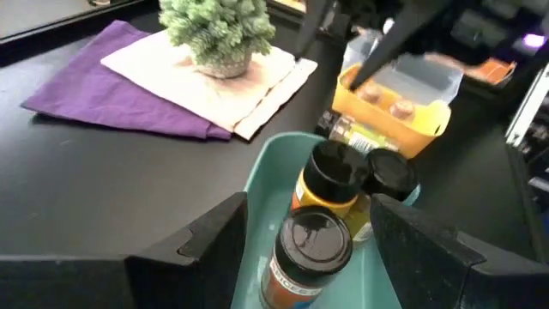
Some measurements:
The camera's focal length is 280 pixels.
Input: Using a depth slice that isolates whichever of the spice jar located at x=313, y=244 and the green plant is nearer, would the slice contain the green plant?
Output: No
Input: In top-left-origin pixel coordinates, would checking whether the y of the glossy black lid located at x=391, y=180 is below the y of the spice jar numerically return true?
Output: Yes
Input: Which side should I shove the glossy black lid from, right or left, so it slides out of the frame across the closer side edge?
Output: Left
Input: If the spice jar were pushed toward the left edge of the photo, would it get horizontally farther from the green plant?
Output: No
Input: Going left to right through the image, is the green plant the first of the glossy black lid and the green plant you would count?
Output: Yes
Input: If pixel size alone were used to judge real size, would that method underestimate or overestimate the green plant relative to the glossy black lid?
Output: Underestimate
